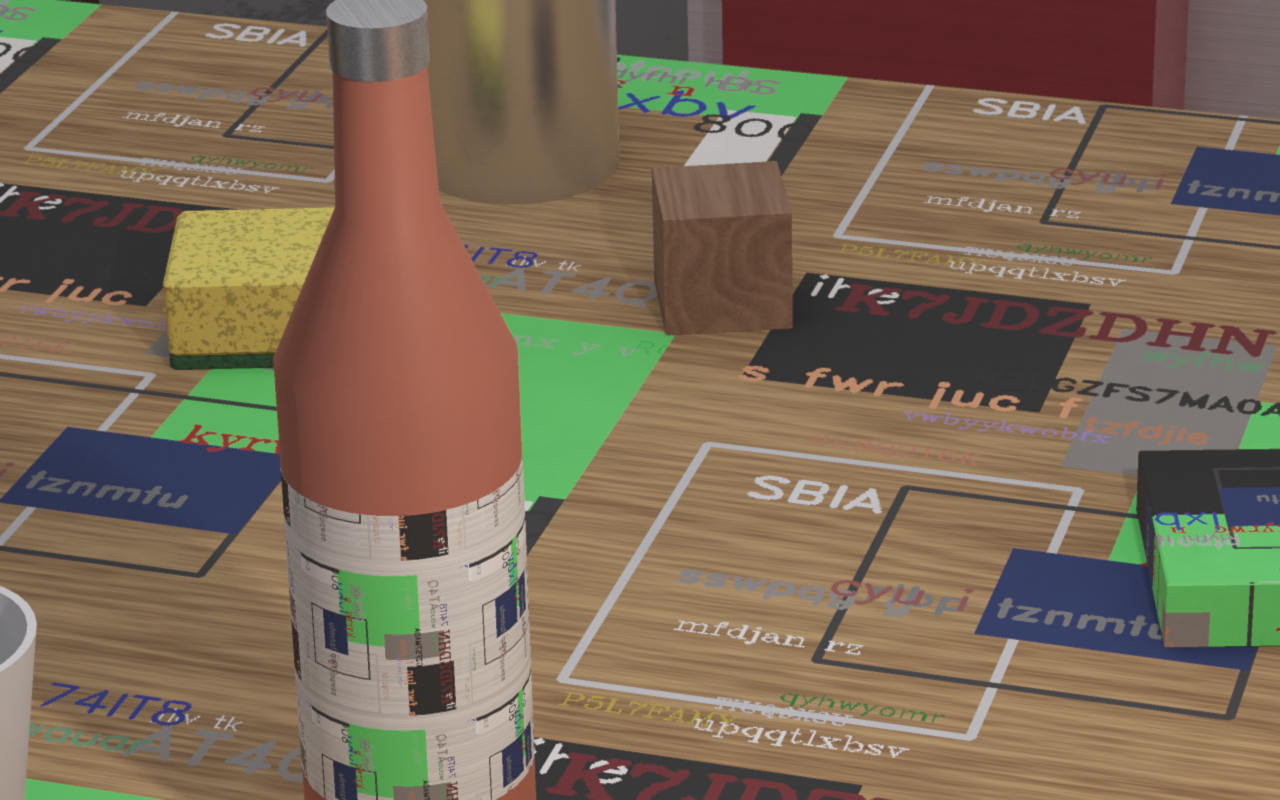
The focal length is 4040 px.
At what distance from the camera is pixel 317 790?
1302 millimetres

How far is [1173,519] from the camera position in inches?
58.17

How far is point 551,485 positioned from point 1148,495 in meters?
0.234

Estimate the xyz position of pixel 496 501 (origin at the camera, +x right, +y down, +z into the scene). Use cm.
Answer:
(-4.4, 3.1, 125.2)

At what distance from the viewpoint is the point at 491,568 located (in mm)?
1259

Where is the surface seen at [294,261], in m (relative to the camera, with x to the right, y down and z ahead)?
(-0.142, -0.057, 1.661)

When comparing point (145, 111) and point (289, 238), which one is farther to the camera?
point (145, 111)

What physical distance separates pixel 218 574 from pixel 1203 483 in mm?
369

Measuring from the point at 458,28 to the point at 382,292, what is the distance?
568 mm

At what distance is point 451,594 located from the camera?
1.253 m

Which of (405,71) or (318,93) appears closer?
(405,71)

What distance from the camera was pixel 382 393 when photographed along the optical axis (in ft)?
4.003

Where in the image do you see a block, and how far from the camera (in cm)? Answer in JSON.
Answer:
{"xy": [722, 248], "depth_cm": 166.6}

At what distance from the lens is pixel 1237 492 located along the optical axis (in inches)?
58.85

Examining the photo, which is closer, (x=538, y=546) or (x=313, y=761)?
(x=313, y=761)

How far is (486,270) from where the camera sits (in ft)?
5.717

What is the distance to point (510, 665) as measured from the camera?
1.282 meters

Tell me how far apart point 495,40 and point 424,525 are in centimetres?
56.3
